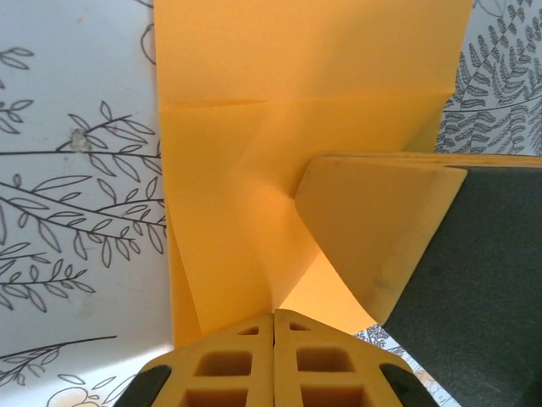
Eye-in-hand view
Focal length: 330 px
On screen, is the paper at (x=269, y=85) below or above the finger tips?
above
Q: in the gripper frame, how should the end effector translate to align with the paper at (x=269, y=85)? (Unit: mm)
left by 2, up by 63
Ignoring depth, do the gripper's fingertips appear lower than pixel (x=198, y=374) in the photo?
no
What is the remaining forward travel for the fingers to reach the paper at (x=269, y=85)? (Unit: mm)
13
